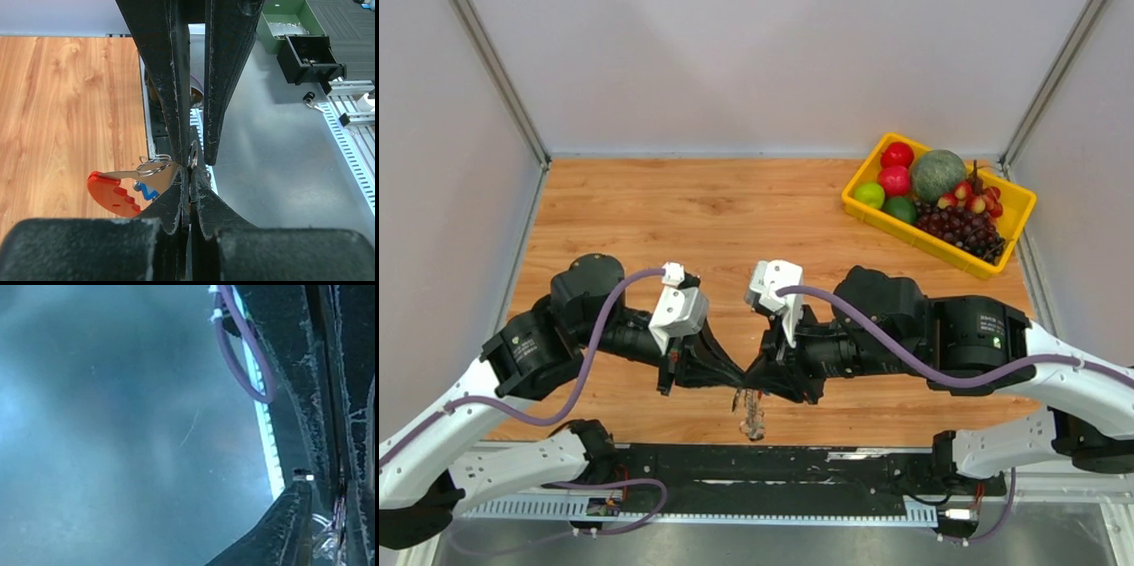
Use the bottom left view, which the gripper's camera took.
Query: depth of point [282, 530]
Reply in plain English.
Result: Roughly 10.5 centimetres.
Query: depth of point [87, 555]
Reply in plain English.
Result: Roughly 60.7 centimetres.
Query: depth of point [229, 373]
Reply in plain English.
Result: Roughly 58.0 centimetres.
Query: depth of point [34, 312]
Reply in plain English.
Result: Roughly 71.0 centimetres.
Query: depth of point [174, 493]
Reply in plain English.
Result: Roughly 57.8 centimetres.
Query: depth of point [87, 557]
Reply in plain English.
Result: Roughly 60.7 centimetres.
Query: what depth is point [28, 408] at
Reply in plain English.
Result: It's about 68.1 centimetres away.
